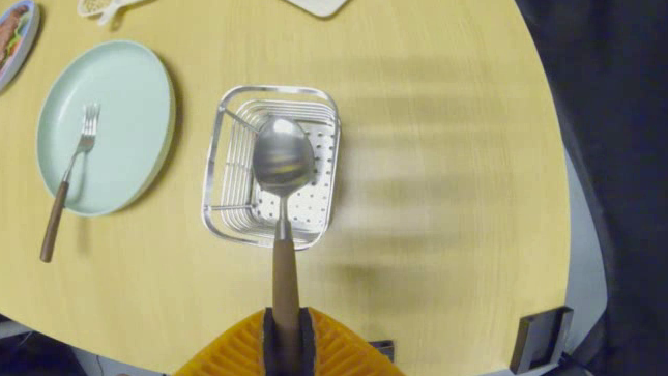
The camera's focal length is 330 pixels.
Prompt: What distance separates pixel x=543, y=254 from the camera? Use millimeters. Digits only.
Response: 266

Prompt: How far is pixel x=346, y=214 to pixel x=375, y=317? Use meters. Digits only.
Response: 0.109

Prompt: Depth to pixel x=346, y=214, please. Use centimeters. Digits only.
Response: 28.0

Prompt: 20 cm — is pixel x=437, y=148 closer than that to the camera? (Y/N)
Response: N

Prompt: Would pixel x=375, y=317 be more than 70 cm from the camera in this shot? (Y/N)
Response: N

